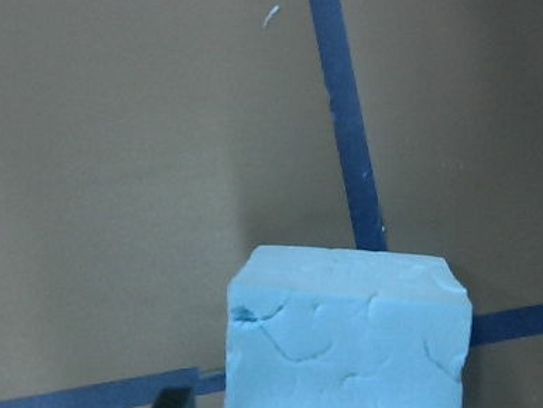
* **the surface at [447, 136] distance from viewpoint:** 0.206 metres.
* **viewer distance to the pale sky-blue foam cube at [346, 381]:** 0.157 metres.
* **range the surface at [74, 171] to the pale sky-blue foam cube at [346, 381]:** 0.118 metres.
